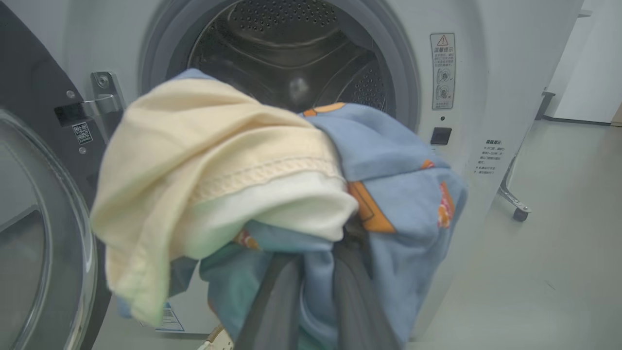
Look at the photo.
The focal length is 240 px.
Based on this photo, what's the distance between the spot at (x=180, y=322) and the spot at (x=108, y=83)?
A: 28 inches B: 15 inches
B
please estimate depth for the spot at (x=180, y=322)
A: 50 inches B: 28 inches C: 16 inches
C
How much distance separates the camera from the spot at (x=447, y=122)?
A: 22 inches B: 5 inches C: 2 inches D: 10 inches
D
